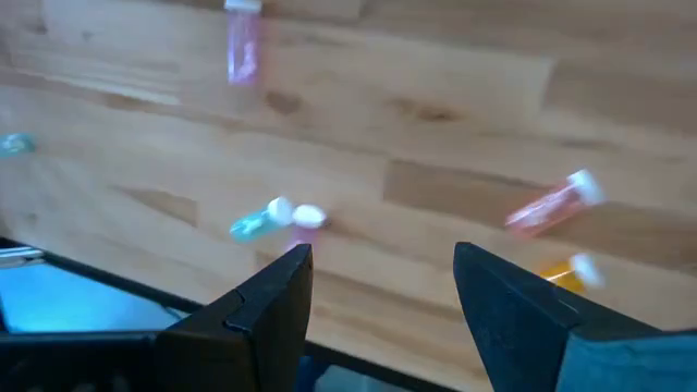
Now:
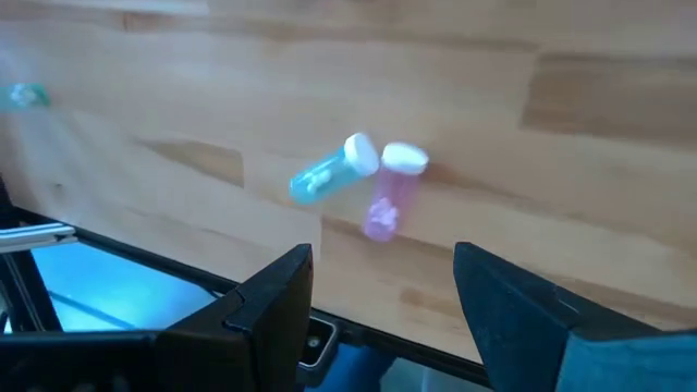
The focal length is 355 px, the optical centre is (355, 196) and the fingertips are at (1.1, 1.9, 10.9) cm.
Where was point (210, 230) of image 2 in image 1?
[168, 258]
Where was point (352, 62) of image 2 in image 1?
[276, 150]
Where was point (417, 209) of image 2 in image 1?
[321, 248]
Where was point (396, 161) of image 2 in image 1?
[303, 218]
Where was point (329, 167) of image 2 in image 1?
[261, 216]
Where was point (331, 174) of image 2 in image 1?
[262, 222]
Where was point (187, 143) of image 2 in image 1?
[156, 192]
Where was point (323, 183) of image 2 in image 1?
[257, 227]
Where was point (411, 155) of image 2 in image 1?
[314, 214]
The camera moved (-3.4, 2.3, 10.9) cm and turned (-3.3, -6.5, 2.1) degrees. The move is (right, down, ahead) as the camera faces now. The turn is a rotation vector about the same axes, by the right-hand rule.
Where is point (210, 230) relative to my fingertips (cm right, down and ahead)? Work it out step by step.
Same point in image 1: (168, 258)
Lens distortion: small, but the parallax is too slight for a reliable depth
Estimated depth ≈ 31.8 cm
Right of the camera = (x - centre x) · depth / focal length = (210 - 355) · 31.8 / 355 = -13.0 cm
Down from the camera = (y - centre y) · depth / focal length = (230 - 196) · 31.8 / 355 = 3.0 cm
Offset = (right, down, depth) - fingertips = (-13.0, 3.0, 31.8) - (1.1, 1.9, 10.9) = (-14.1, 1.1, 20.9) cm
Is that point where the fingertips would close? no
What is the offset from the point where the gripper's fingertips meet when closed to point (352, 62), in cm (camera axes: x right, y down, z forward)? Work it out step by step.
Same point in image 1: (276, 150)
Lens distortion: small
Without the rotation = (276, 150) rotated by (3.3, 6.5, -2.1) degrees = (315, 132)
Shift in y = 132 - 62 = 70 px
Pixels from centre = 132 - 196 = -64 px
Depth = (focal length · move down - pixels from centre · move ahead) / shift = (355 · 2.3 - (-64) · 10.9) / 70 = (816.5 - (-697.6)) / 70 = 1514.1 / 70 = 21.6 cm
Right of the camera = (x - centre x) · depth / focal length = (352 - 355) · 21.6 / 355 = -0.2 cm
Down from the camera = (y - centre y) · depth / focal length = (62 - 196) · 21.6 / 355 = -8.2 cm
Offset = (right, down, depth) - fingertips = (-0.2, -8.2, 21.6) - (1.1, 1.9, 10.9) = (-1.3, -10.1, 10.7) cm
Is that point where the fingertips would close? no
